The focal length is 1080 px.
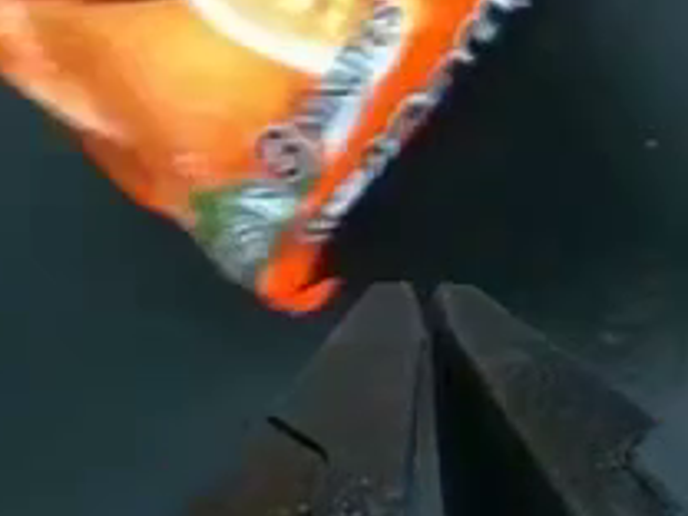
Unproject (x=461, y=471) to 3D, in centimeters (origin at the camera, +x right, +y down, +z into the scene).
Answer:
(1.0, 1.7, 9.2)

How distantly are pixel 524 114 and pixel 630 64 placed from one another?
0.59 inches

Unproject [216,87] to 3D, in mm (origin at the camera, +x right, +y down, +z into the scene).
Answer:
(-14, -19, 116)

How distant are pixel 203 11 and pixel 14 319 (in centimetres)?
6.7

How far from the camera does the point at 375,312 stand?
9.7 centimetres

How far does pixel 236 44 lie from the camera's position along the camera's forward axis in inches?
4.53

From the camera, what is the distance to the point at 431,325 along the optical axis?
0.10 meters

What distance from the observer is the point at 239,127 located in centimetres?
11.7

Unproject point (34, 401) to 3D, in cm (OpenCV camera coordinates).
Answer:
(-4.6, 2.1, 16.2)

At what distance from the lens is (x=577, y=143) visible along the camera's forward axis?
0.14 metres

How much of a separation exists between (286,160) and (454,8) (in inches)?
0.98

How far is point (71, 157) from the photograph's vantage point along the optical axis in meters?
0.15

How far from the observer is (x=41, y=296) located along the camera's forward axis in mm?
159

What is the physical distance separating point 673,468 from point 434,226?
79mm

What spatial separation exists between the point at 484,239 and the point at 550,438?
0.242 ft

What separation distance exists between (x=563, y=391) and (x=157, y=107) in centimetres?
5.7

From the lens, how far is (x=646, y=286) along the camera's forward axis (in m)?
0.14

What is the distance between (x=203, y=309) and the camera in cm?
15.5
